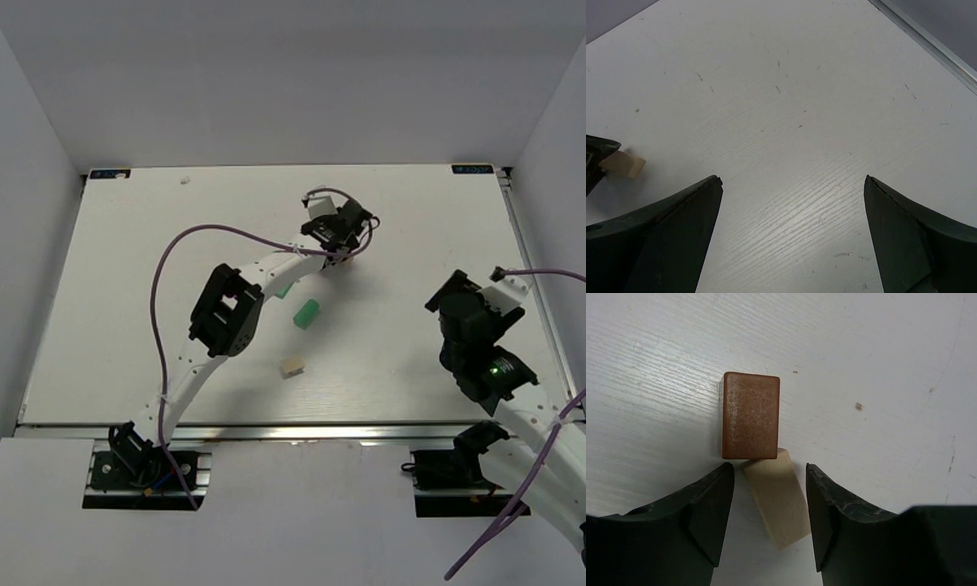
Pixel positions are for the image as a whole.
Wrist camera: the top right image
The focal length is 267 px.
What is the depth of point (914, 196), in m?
0.28
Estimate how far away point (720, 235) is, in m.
0.31
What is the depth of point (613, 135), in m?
0.41
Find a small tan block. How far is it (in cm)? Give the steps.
Position in the image: (623, 165)
Edges: (618, 174), (625, 153)
Size in the image = sqrt((625 - 618)^2 + (174 - 153)^2) = 22 px
Real size ≈ 2.9 cm
Distance = focal length * real size / size in the image = 267 * 2.9 / 22 = 35.2 cm
